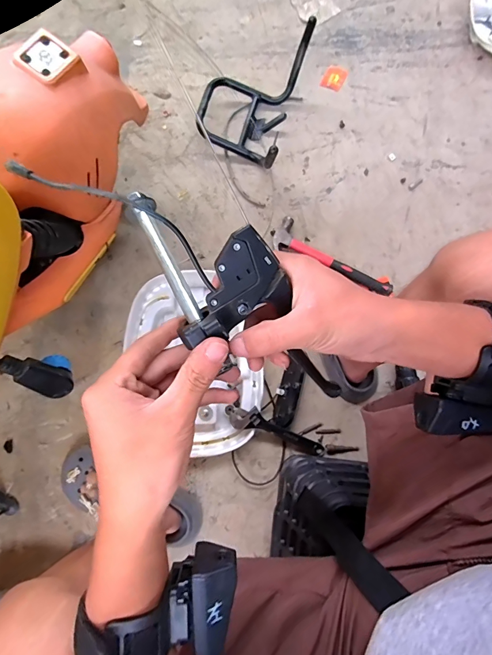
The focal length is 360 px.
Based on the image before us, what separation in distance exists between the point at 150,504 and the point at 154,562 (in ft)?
0.138

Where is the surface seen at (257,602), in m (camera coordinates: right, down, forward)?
(0.011, 0.274, 0.359)

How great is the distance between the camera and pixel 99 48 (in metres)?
0.500

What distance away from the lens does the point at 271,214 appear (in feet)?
2.714

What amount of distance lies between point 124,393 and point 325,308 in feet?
0.458

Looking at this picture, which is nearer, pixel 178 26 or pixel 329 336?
pixel 329 336

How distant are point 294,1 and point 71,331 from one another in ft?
3.363

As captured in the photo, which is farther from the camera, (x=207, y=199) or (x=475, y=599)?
(x=207, y=199)

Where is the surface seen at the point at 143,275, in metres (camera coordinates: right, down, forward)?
(-0.224, -0.113, 0.790)

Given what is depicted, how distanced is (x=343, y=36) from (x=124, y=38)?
1.872 feet

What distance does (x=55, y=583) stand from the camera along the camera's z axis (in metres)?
0.294

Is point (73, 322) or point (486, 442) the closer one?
point (486, 442)

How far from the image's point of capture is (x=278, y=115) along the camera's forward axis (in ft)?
2.827

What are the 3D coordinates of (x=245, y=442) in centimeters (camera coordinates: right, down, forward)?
(-0.1, 22.0, 68.6)

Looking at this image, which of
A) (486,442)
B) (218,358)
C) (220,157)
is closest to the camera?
(218,358)

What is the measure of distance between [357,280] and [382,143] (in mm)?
368

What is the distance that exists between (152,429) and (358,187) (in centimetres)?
80.0

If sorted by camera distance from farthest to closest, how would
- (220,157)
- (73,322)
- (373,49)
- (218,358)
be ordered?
(373,49) → (220,157) → (73,322) → (218,358)

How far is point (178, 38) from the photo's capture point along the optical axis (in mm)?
938

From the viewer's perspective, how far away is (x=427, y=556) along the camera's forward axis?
13.23 inches

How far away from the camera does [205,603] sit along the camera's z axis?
0.230m

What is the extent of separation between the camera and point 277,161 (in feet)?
2.792

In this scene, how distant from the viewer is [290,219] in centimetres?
79.4
